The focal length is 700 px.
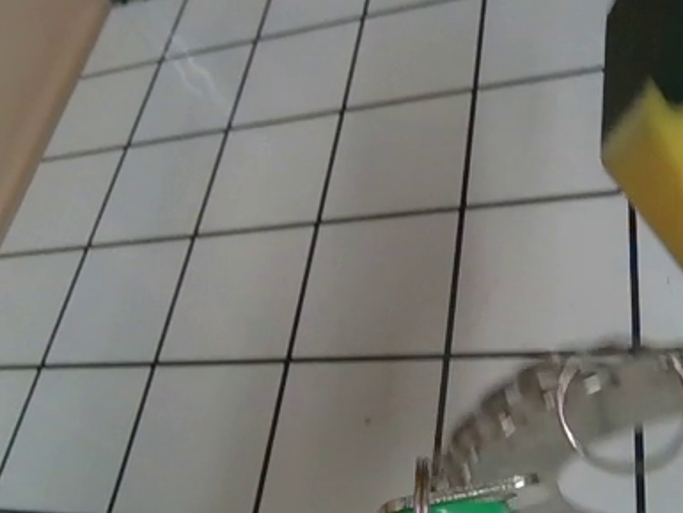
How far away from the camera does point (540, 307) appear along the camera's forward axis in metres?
0.372

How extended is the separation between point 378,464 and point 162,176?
0.311 meters

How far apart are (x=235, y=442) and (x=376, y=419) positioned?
0.291ft

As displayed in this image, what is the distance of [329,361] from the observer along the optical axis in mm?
412

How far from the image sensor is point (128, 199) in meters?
0.570

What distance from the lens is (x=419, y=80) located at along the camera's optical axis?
19.97 inches

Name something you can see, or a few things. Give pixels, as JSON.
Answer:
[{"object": "small steel split ring", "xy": [421, 497]}]

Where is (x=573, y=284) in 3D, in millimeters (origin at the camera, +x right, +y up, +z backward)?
(126, -15, -371)

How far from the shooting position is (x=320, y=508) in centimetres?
36.4

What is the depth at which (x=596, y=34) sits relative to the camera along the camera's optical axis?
461 mm

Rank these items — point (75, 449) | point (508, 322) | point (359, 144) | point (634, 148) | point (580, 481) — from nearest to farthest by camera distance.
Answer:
1. point (634, 148)
2. point (580, 481)
3. point (508, 322)
4. point (75, 449)
5. point (359, 144)

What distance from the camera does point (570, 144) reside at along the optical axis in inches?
16.61

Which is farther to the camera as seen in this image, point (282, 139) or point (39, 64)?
point (39, 64)

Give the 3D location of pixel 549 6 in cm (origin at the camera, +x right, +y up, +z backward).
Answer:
(14.7, 17.7, -49.4)

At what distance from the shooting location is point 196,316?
0.474m

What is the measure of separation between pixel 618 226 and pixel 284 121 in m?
0.269

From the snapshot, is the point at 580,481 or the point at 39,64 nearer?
the point at 580,481

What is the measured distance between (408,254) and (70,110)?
0.403 m
